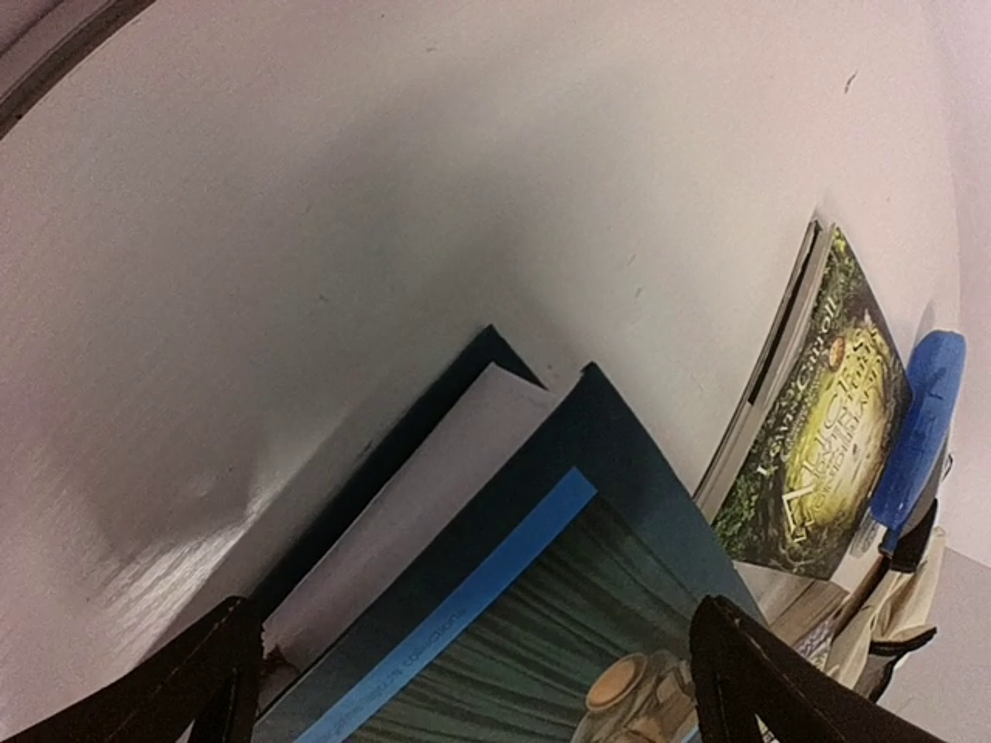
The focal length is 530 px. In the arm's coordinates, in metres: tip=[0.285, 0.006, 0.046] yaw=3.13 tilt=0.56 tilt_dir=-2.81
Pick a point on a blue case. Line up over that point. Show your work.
Blue case: pixel (922, 417)
Spot straight below the gripper: (466, 607)
Gap right in the image ≈ 0.376 m
Gap up in the image ≈ -0.044 m (as if seen from straight overhead; perspective puts the point's pixel above the landing spot)
Image right, in the arm's axes = (cos(yaw), sin(yaw)) = (cos(3.13), sin(3.13)) = (-1.000, 0.012)
Image up, in the arm's axes = (-sin(yaw), cos(yaw)) = (-0.012, -1.000)
Move = gap right × image right + gap up × image up = 0.376 × (-1.000, 0.012) + (-0.044) × (-0.012, -1.000) = (-0.375, 0.049) m
Target = tip + move = (0.285, 0.006) + (-0.375, 0.049) = (-0.090, 0.055) m
Length of the move = √((-0.375)² + 0.049²) = 0.378 m
Lined up to begin with (within 0.02 m)? 0.378 ≥ 0.02, so no
